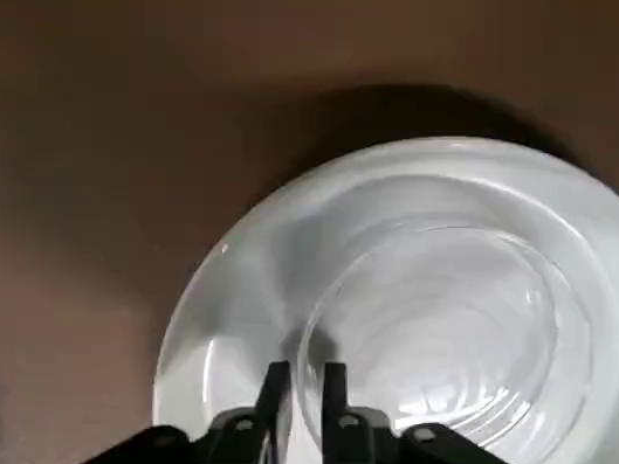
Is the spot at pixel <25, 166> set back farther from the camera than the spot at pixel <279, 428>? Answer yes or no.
Yes.
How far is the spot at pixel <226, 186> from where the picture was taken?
About 15.3cm.
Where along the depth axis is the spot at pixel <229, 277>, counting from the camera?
14.6cm or so.
